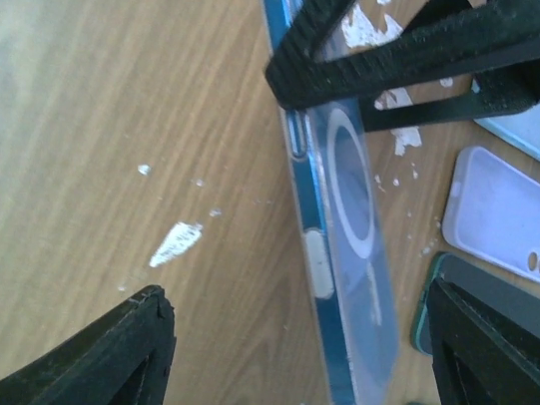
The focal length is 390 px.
Question: sideways move needed to align with the phone at pixel [342, 241]? Tell me briefly.
Answer: 1.3 cm to the right.

Question: What's the approach-axis offset to the phone at pixel [342, 241] from the fingertips? Tell me briefly.
Answer: Still 2.7 cm.

